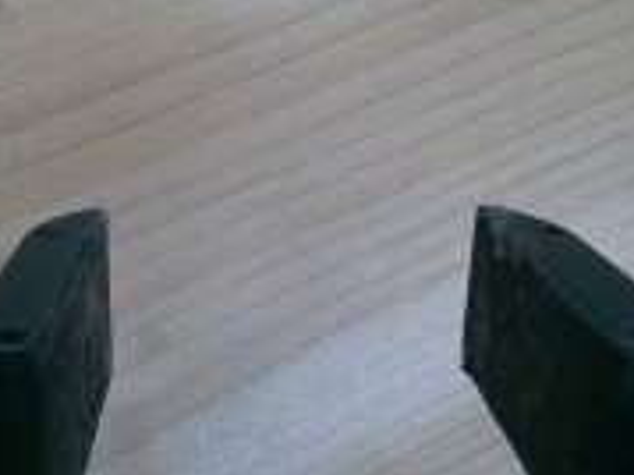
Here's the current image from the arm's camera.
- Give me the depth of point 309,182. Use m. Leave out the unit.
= 0.168
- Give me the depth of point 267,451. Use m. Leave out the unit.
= 0.138
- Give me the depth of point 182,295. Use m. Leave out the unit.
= 0.150
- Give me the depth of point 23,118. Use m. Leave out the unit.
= 0.166
